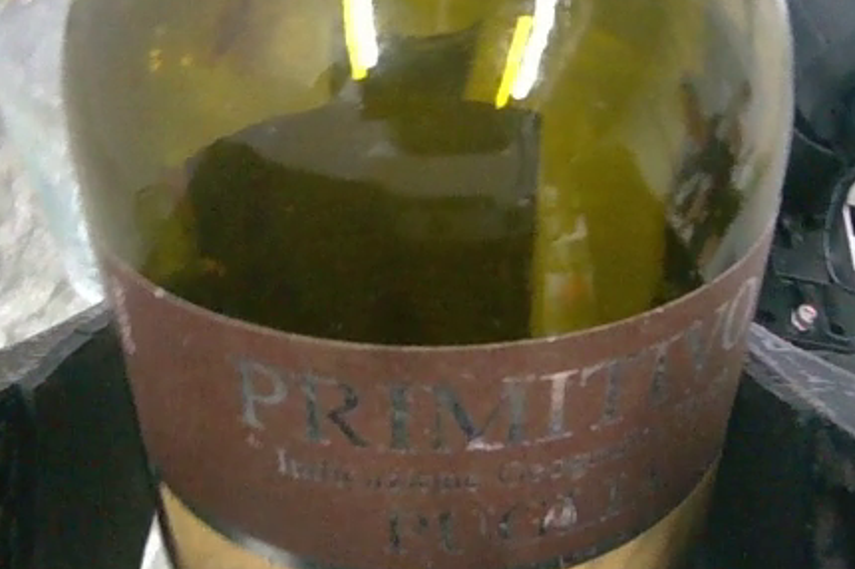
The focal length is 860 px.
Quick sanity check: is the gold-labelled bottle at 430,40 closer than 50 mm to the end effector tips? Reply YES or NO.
NO.
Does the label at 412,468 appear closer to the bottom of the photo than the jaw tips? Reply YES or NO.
YES.
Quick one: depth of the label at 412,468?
72 mm.
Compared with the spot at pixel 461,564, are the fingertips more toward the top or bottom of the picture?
Top.
